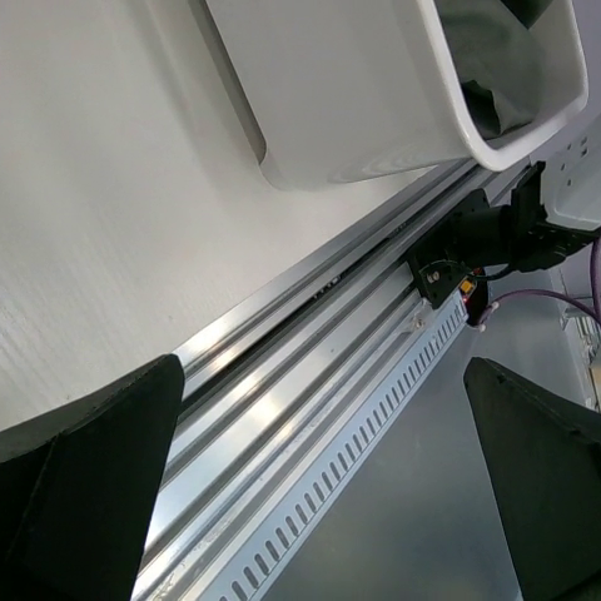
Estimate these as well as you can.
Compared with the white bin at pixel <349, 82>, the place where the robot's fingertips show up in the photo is lower.
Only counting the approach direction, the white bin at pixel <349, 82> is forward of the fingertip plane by 0.182 m.
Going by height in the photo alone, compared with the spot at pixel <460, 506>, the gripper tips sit higher.
